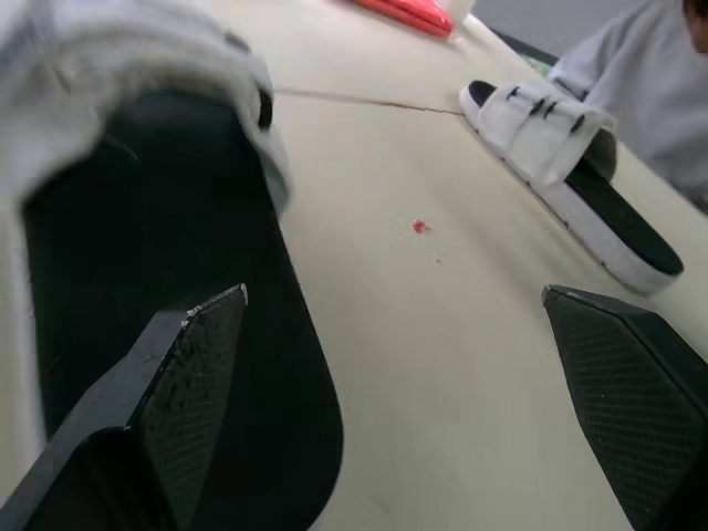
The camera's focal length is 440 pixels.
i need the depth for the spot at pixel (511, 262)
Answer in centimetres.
27.9
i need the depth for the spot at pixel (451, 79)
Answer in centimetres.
47.9
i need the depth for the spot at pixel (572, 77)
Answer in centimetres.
94.5
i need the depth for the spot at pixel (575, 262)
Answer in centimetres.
32.9
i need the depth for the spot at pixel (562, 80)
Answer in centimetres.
96.5
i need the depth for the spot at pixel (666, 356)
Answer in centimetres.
6.5
